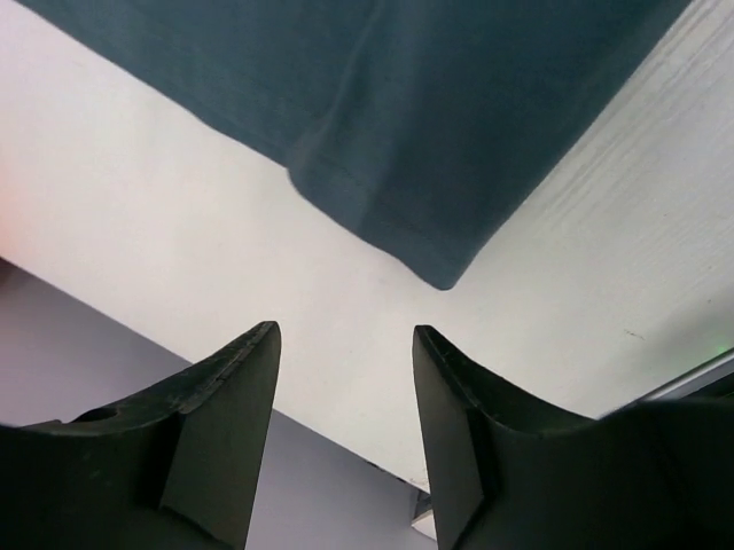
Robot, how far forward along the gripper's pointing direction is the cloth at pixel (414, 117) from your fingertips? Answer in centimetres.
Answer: Close to 7.6 cm.
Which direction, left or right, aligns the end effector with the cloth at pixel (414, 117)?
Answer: Right, that's it.
